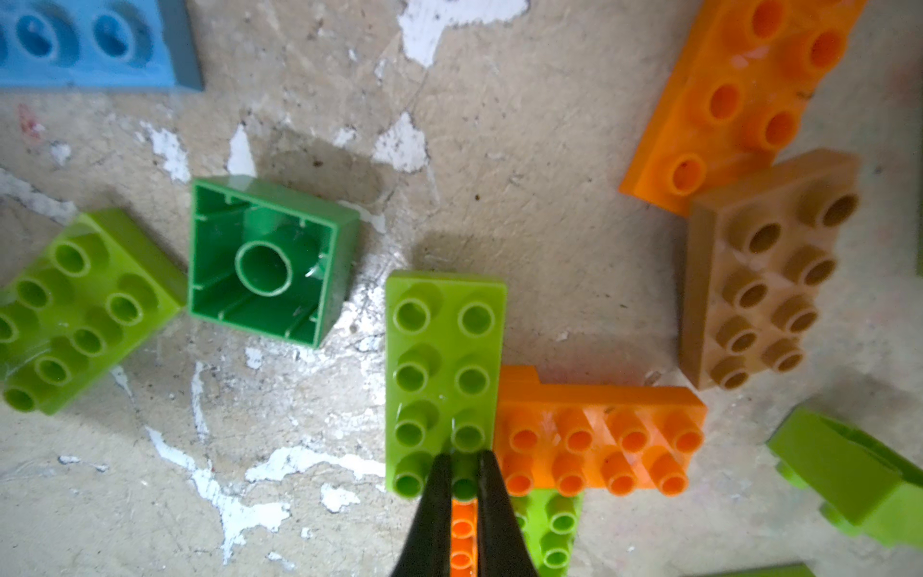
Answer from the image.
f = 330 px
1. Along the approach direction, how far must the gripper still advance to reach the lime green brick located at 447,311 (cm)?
Still 0.9 cm.
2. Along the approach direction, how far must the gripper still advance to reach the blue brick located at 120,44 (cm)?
Still 2.4 cm.
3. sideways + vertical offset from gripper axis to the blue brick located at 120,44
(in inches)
Move the gripper 3.0 in to the left and 4.0 in up.
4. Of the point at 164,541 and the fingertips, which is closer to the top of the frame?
The fingertips are closer to the top edge than the point at 164,541.
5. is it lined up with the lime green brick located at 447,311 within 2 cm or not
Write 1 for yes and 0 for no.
0
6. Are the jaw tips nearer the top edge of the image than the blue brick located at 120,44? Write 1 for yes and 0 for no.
0.
